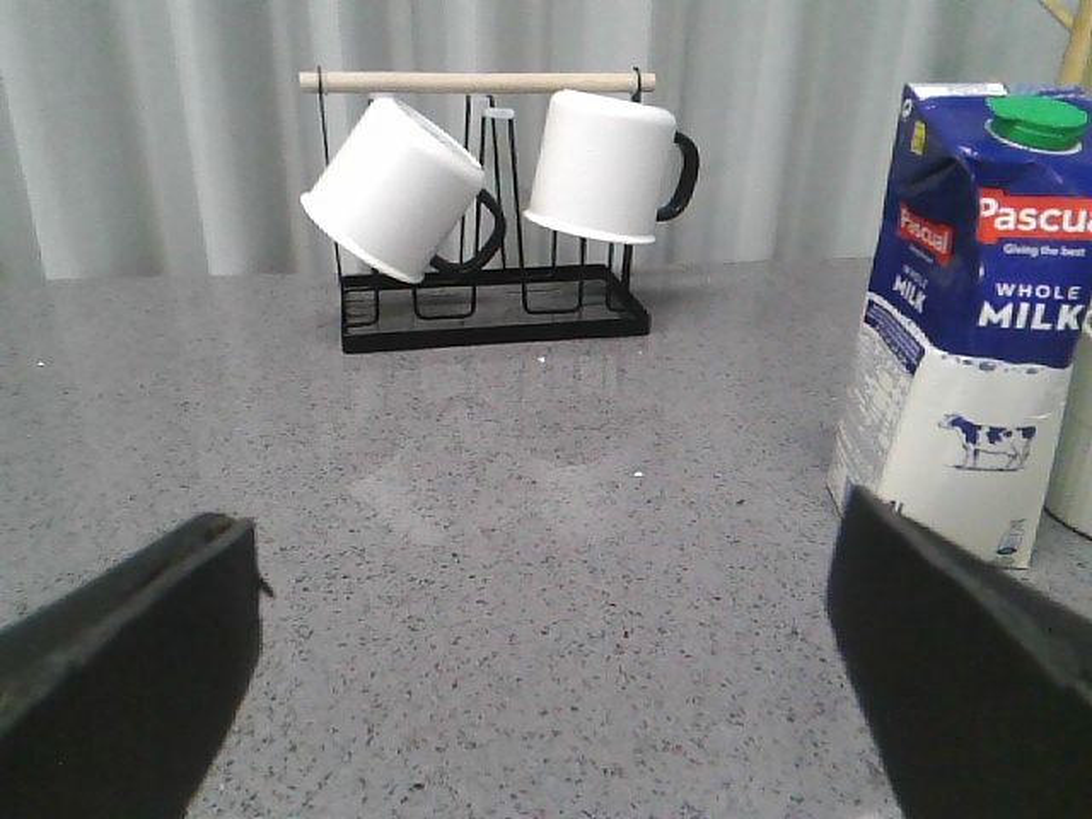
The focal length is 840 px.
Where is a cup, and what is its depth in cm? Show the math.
Pixel: (400, 183)
Edge pixels: (340, 149), (488, 259)
Apparent size = √((488 − 340)² + (259 − 149)²) = 184 px
True size ≈ 12.3 cm
Distance from the camera = focal length × true size / apparent size = 840 × 12.3 / 184 = 56.2 cm
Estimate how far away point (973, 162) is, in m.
0.305
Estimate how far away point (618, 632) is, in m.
0.345
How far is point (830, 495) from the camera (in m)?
0.443
